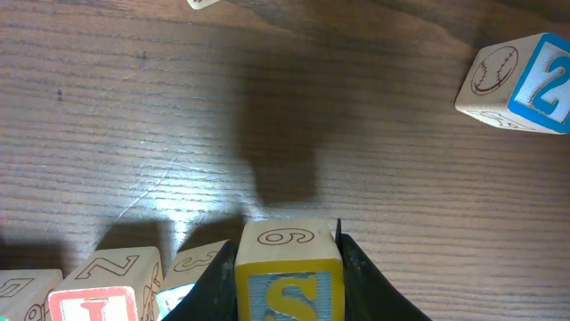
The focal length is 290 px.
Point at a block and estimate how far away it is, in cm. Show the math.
Position in the image: (289, 283)
Opposite edges: (235, 270), (342, 270)
Size in the image = 342 - 235 = 107 px
Real size ≈ 3.0 cm
Distance = focal length * real size / size in the image = 290 * 3.0 / 107 = 8.1 cm
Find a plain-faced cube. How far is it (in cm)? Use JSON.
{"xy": [192, 259], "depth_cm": 12.5}
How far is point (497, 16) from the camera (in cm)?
12.9
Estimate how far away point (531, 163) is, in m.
0.14
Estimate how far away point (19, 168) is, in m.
0.12
